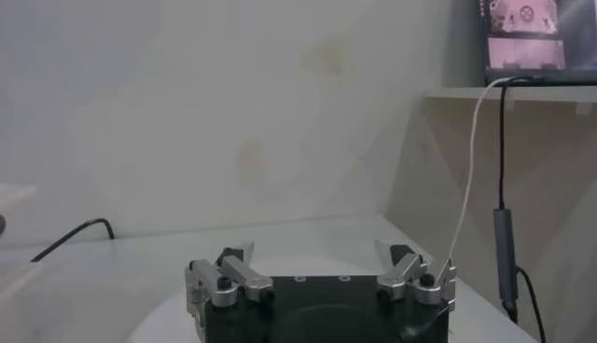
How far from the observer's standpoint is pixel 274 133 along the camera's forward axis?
58.6cm

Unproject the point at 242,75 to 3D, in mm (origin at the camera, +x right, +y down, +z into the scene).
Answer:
(-104, -183, 550)

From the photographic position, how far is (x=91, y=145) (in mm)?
520

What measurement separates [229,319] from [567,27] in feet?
2.694

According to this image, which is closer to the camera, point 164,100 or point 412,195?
point 164,100

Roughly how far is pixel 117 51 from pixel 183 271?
372mm

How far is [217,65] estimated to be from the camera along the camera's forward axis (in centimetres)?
53.6

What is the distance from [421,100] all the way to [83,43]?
62.9 centimetres

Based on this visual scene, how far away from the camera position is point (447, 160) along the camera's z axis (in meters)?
0.696

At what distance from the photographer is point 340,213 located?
2.152 feet

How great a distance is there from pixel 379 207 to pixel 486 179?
0.282 meters

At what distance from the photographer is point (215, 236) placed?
564 millimetres

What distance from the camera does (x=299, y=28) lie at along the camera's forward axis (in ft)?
1.826

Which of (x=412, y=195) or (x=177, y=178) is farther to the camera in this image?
(x=412, y=195)

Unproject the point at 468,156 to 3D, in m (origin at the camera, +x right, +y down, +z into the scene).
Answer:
(0.386, -0.049, 0.704)

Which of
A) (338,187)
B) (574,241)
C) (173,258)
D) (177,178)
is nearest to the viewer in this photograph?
(173,258)

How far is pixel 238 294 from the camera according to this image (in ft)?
0.490

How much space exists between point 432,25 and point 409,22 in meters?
0.054

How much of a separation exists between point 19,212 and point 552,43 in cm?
103.7

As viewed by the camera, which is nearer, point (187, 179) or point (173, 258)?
point (173, 258)

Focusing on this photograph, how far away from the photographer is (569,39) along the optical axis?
61.2cm

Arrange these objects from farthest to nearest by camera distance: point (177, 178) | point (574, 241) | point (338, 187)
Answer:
1. point (574, 241)
2. point (338, 187)
3. point (177, 178)

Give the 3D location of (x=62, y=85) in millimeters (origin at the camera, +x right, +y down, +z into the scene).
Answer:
(-393, -152, 501)
